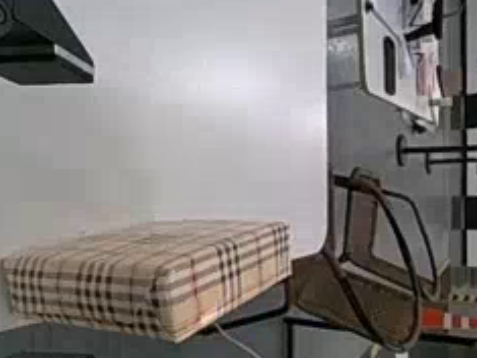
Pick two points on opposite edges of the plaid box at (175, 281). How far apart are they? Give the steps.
Actual size ≈ 12.8 cm
Opposite edges: (7, 281), (279, 281)
Apparent size = 279 - 7 = 272 px
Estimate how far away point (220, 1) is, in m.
0.371
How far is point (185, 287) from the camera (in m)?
0.171
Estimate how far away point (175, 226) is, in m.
0.251
